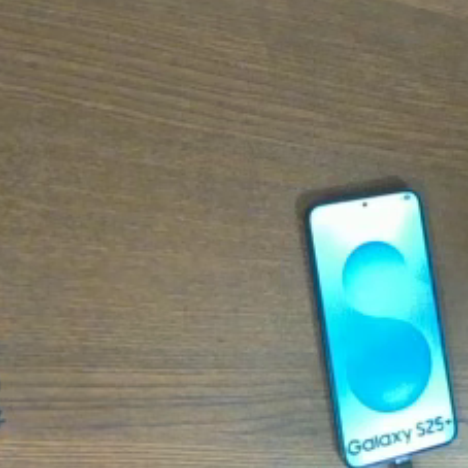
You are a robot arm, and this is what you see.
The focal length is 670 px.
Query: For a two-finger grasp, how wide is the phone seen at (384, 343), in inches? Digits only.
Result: 2.9
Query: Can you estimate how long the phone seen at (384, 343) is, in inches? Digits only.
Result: 6.2
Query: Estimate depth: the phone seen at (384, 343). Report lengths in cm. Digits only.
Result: 40.4
